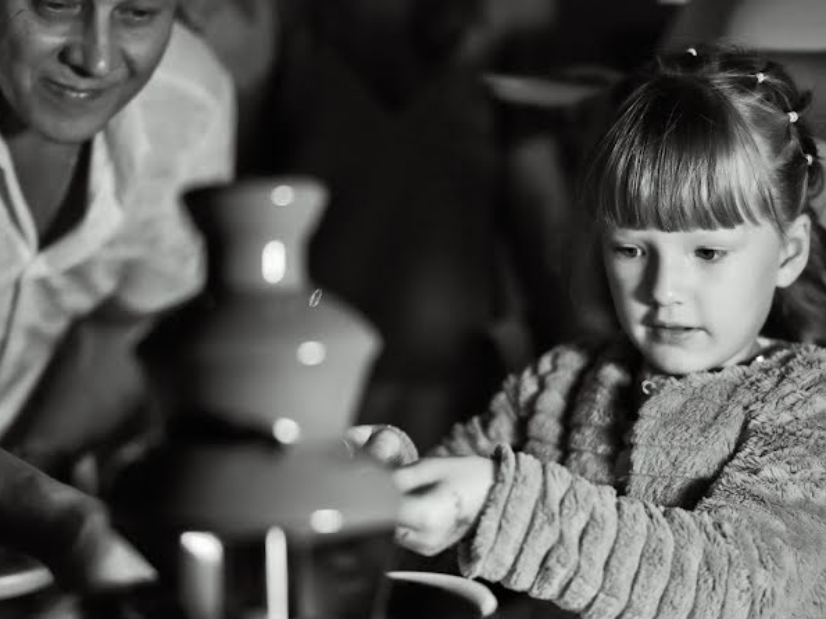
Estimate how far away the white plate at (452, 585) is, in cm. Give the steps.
Opposite edges: (390, 571), (493, 614)
Actual size ≈ 4.9 cm
Size in the image = sqrt((493 - 390)^2 + (614 - 571)^2) = 112 px
Focal length ≈ 2740 px
Distance = focal length * actual size / size in the image = 2740 * 4.9 / 112 = 119.9 cm
